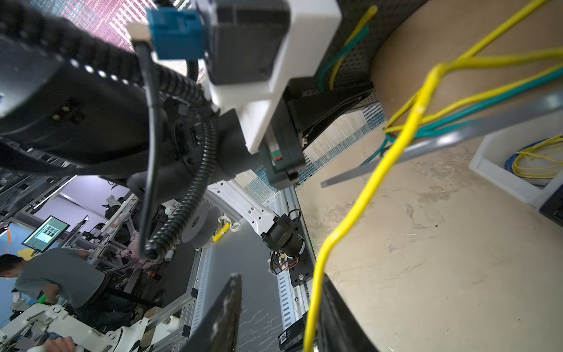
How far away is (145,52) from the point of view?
6.8 cm

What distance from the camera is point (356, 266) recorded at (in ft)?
1.501

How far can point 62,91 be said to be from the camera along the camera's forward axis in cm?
8.8

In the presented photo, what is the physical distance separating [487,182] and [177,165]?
0.551 metres

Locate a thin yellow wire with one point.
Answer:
(366, 194)

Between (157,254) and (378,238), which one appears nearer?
(157,254)

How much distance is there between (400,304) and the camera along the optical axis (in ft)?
1.203

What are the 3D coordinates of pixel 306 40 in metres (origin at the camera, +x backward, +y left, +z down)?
(-0.067, -0.009, -0.042)

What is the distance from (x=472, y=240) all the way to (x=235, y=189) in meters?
0.472

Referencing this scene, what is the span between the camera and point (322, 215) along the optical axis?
0.615m

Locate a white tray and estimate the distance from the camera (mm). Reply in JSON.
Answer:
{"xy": [499, 177], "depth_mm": 355}

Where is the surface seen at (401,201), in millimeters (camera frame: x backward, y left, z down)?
(-481, -299, 64)

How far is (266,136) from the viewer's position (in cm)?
13.2

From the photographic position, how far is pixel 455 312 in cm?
31.7

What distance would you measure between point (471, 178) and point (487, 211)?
3.04 inches

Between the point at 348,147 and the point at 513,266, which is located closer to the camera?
the point at 513,266

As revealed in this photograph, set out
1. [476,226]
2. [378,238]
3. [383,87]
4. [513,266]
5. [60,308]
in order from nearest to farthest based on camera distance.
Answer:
[383,87] < [513,266] < [476,226] < [378,238] < [60,308]

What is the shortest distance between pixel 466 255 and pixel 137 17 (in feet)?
2.934

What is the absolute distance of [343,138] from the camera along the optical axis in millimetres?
792
